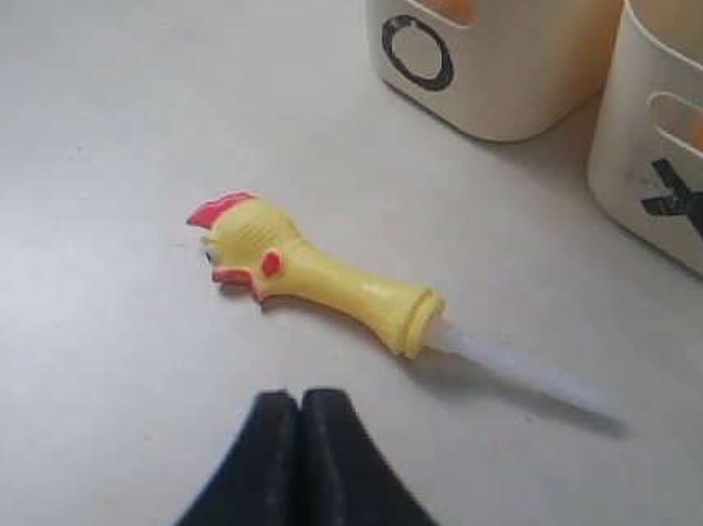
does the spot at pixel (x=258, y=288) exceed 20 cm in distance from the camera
yep

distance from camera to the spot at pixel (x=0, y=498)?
around 42.3 cm

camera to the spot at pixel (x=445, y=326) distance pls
around 45.8 cm

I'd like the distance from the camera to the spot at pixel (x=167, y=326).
around 48.2 cm

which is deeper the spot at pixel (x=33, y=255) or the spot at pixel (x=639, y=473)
the spot at pixel (x=33, y=255)

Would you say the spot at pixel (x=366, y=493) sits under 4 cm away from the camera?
nope

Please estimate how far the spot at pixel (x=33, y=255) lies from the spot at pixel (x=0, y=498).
around 15.9 cm

